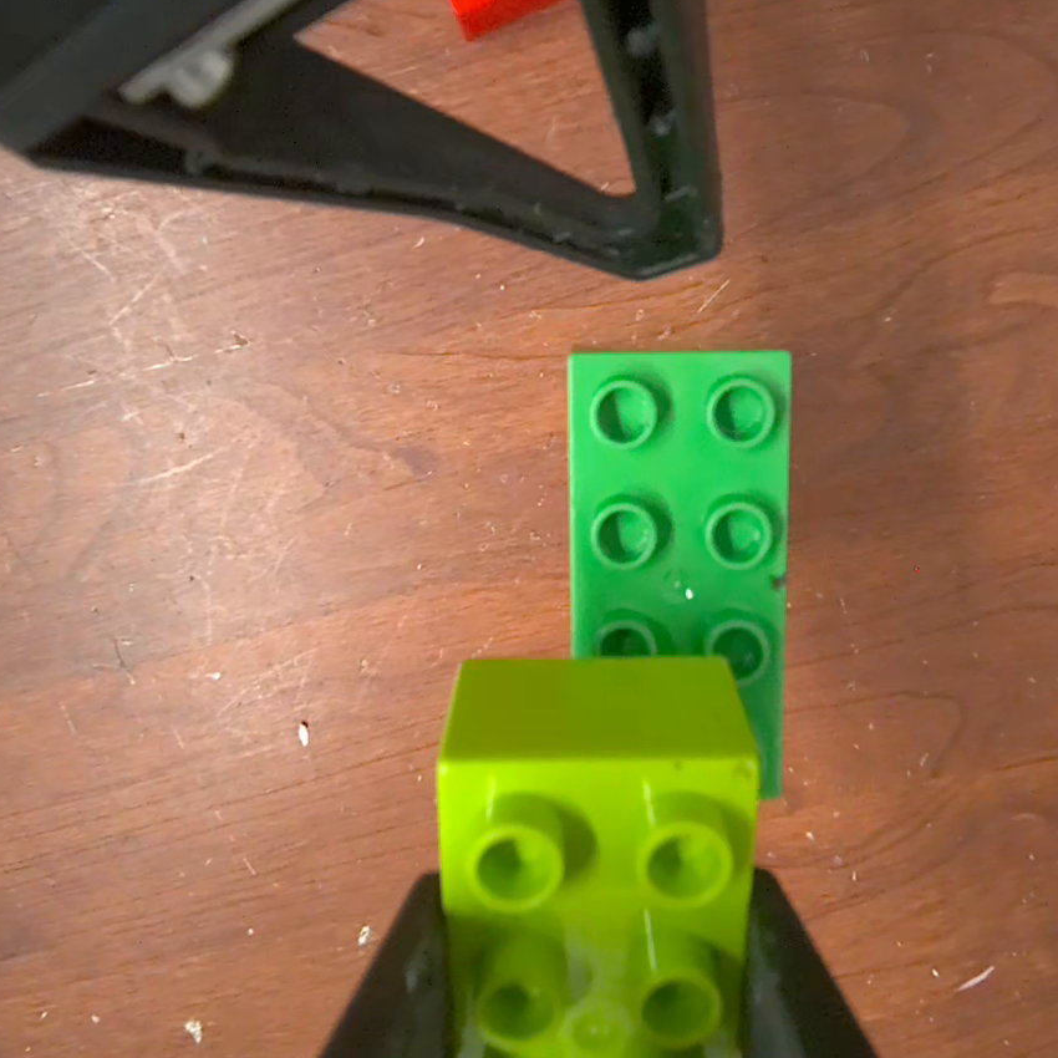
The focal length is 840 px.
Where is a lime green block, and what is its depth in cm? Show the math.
Pixel: (595, 784)
Endpoints: (447, 932), (744, 932)
Size in pixels = 744 - 447 = 297 px
Real size ~ 3.0 cm
Distance from the camera = focal length * real size / size in pixels = 840 * 3.0 / 297 = 8.5 cm
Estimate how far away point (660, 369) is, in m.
0.114
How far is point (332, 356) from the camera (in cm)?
21.1
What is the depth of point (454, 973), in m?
0.086
